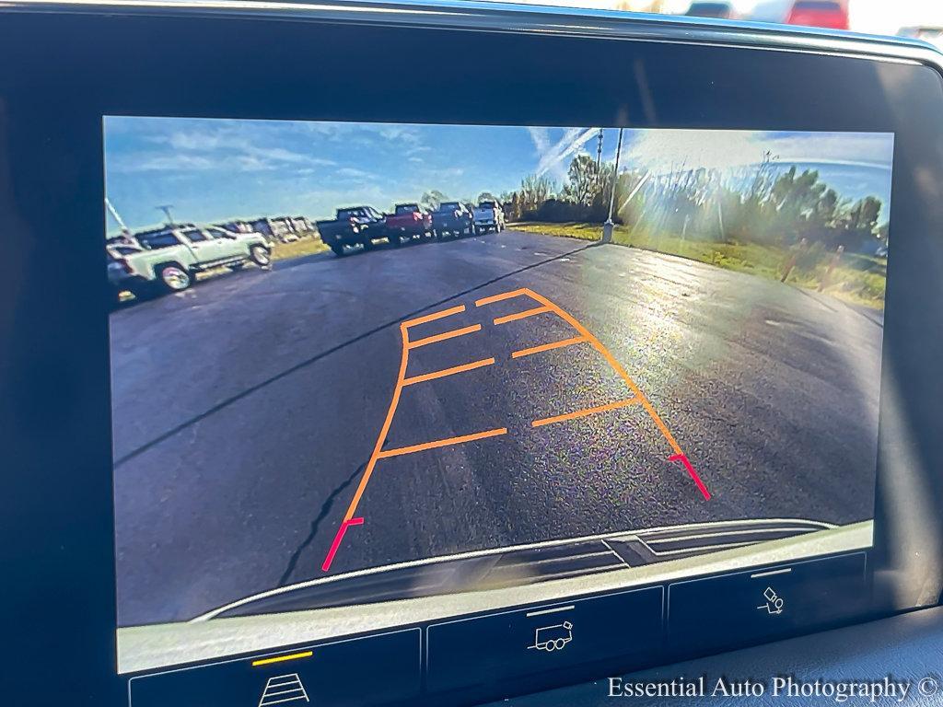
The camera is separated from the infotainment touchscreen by 0.240m.
